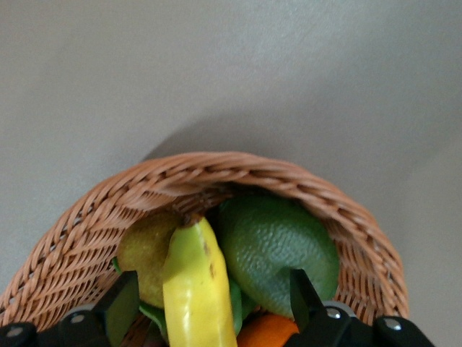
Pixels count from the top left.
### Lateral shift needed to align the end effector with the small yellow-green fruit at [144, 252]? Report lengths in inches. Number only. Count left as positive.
1.8

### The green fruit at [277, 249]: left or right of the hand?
right

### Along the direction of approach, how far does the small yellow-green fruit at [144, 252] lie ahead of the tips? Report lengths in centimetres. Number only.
1.5

